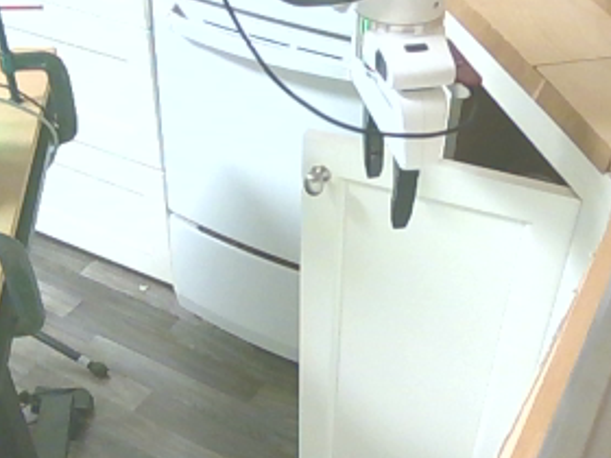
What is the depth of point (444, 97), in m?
0.783
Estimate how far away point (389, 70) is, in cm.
77.0
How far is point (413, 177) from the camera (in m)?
0.865
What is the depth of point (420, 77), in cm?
76.7
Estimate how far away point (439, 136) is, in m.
0.793
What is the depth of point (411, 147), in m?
0.792
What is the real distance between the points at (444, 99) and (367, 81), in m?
0.139
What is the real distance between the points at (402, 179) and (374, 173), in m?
0.111
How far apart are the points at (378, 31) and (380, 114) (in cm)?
9.9
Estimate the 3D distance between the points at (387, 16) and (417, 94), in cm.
7.7
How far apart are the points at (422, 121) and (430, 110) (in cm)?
1.3
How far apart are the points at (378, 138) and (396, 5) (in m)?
0.199
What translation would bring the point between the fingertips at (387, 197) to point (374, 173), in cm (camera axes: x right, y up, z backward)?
-1.3, 2.8, -2.8
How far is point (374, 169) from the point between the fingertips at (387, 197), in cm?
4.2
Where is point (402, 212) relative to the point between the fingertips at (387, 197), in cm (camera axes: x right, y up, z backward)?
1.3, -1.7, 4.6
